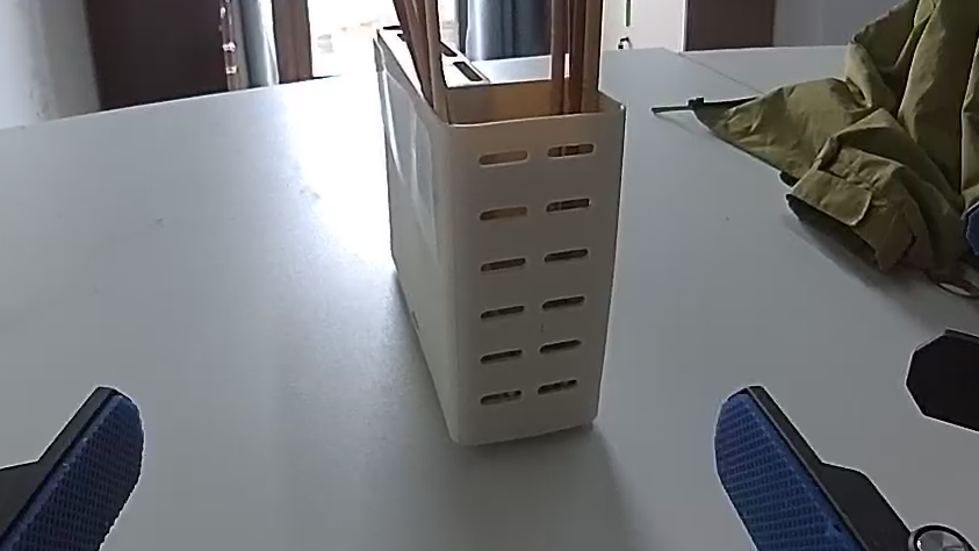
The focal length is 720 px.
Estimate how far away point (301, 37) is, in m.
3.407
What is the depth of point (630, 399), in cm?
36.3
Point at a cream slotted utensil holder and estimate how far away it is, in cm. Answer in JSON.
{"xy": [520, 267], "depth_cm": 29.5}
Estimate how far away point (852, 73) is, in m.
0.669
